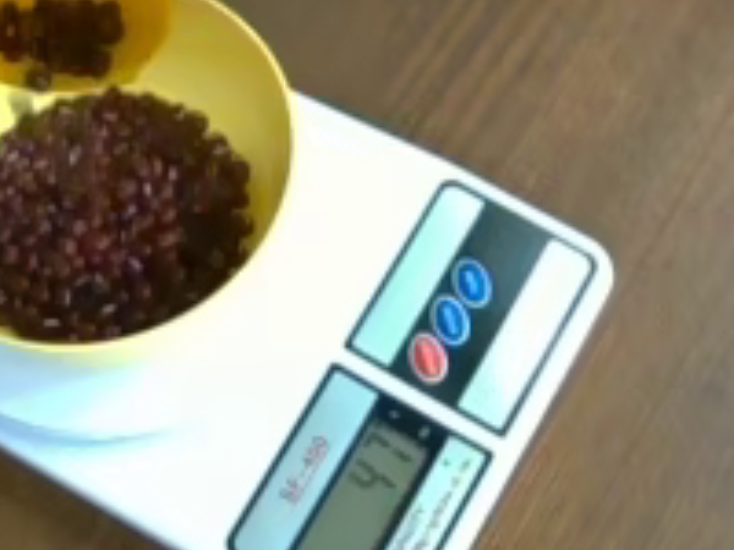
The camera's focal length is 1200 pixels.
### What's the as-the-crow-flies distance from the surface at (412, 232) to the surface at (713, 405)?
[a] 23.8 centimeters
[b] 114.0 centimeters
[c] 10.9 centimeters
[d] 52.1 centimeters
[c] 10.9 centimeters

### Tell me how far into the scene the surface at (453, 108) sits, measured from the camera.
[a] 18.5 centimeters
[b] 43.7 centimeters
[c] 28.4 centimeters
[b] 43.7 centimeters

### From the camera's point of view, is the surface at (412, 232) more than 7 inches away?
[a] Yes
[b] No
[a] Yes

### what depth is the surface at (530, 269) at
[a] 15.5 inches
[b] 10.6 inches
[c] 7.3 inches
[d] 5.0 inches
[a] 15.5 inches

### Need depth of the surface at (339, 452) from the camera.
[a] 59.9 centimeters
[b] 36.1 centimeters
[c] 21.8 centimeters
[b] 36.1 centimeters

